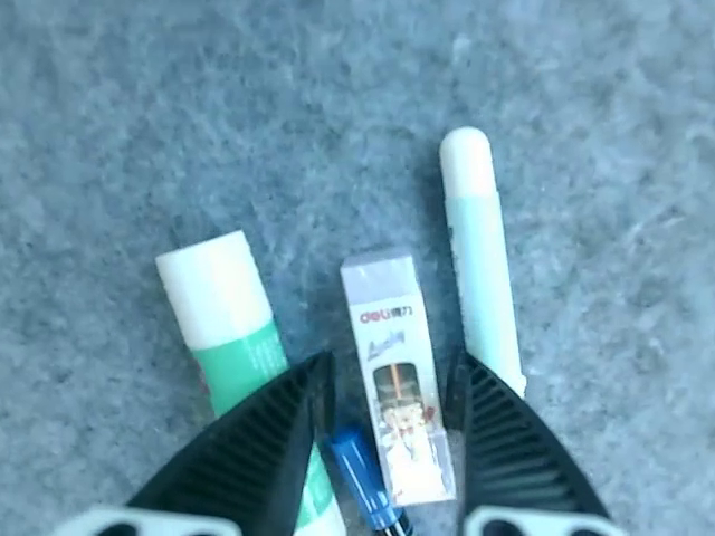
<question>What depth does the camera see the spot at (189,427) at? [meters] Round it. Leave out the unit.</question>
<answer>0.13</answer>
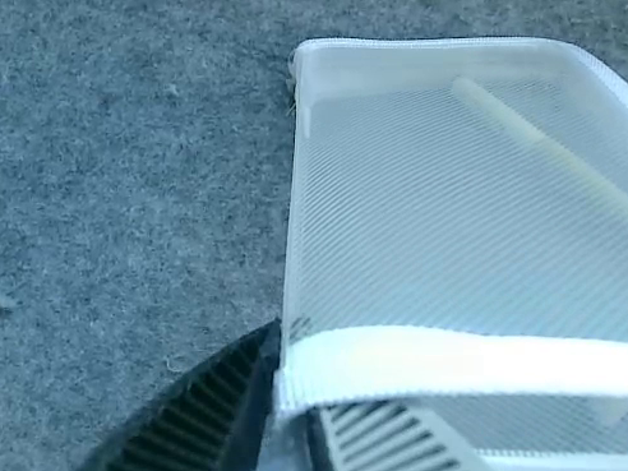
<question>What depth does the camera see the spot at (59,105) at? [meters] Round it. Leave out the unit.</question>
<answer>0.29</answer>
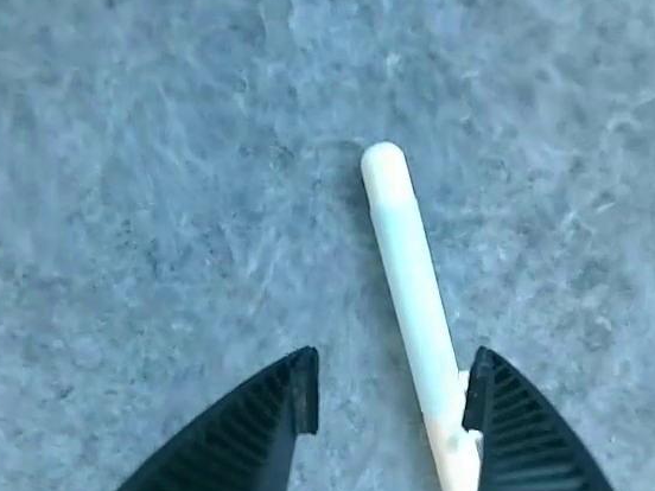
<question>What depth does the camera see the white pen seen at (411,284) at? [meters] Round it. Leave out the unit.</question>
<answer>0.13</answer>
